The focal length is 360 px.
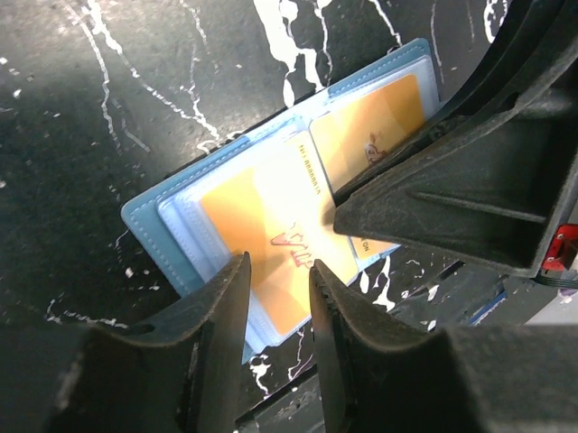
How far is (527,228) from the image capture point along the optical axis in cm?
13.6

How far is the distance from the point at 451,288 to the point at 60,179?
26.1 centimetres

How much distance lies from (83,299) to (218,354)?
0.09 metres

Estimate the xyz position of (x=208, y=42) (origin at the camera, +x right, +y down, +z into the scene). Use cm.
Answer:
(-2.7, -6.5, 13.0)

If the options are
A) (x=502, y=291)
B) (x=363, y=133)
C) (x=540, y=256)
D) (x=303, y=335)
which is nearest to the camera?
(x=540, y=256)

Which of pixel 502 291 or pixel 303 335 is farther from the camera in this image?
pixel 502 291

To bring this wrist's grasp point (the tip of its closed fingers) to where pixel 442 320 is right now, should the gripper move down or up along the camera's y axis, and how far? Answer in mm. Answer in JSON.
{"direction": "down", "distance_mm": 61}

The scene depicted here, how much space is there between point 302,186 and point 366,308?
3.17 inches

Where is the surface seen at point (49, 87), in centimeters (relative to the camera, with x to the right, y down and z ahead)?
(-7.4, -4.2, 11.1)

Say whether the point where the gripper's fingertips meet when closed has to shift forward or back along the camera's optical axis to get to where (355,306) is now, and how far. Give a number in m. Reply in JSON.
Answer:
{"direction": "back", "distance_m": 0.058}

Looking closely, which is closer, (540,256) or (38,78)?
(38,78)

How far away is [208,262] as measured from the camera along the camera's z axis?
0.497 ft

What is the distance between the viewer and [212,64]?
0.13 m

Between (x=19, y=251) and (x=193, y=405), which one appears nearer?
(x=193, y=405)

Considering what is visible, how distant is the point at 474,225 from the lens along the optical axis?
0.15 metres

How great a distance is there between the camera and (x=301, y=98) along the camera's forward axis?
155mm

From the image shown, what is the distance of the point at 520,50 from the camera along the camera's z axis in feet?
0.44

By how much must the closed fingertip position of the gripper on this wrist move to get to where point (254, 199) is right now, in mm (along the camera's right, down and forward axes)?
(-10, -27, 3)

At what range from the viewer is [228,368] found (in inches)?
3.67

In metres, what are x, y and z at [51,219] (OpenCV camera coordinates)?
(-0.081, 0.000, 0.123)

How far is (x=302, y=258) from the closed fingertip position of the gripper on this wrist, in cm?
2.4

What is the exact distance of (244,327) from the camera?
130mm

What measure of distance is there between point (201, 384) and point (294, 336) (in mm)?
142

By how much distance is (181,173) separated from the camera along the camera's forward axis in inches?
5.47

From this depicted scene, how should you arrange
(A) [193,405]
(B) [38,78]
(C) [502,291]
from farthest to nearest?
1. (C) [502,291]
2. (B) [38,78]
3. (A) [193,405]

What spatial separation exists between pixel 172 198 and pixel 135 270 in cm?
3.4

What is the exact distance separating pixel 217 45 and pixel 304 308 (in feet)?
0.41
